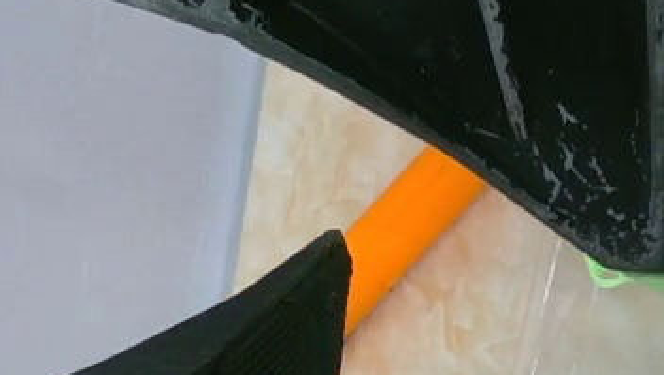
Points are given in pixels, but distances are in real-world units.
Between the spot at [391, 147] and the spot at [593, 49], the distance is 0.316 metres.
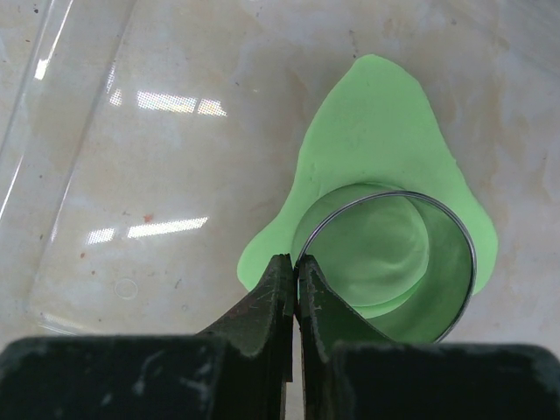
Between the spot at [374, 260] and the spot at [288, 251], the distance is 0.038 metres.
